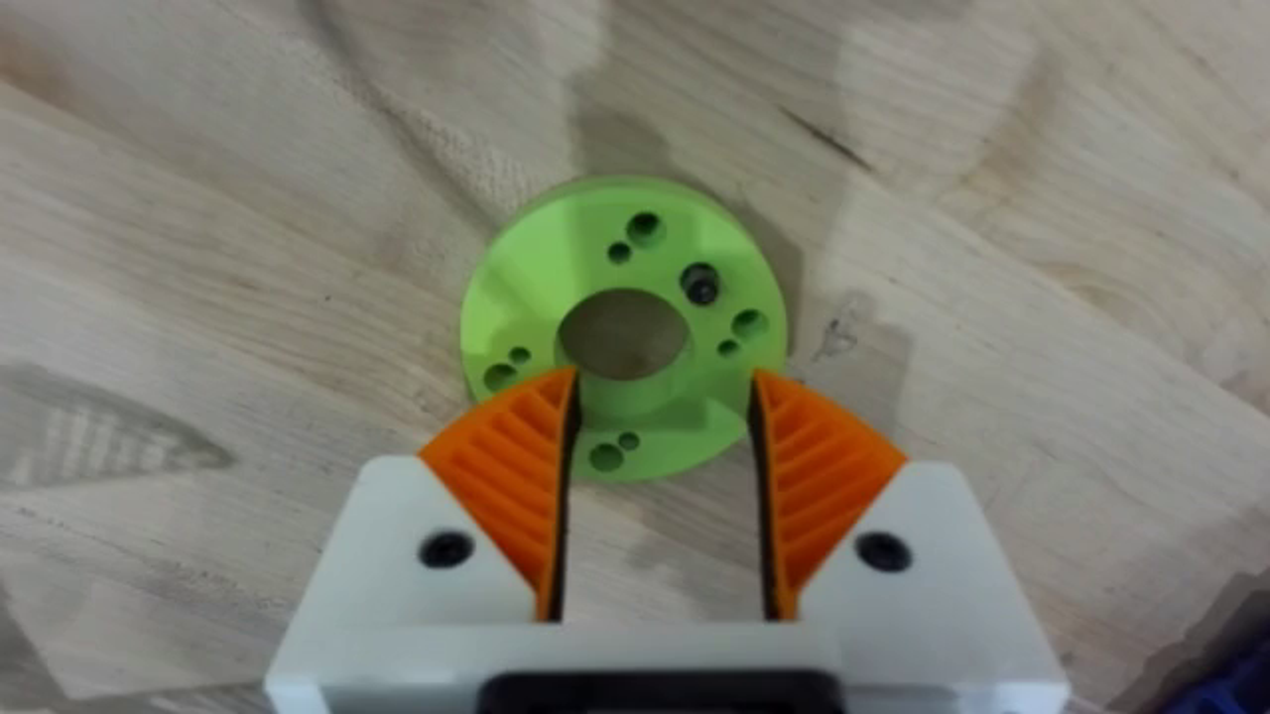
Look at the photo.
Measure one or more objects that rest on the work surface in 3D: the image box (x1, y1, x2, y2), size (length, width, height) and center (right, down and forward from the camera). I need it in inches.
1. green round plastic disc: [460, 177, 786, 482]; [3.3, 3.1, 1.1]; [0.0, -0.4, 7.9] in

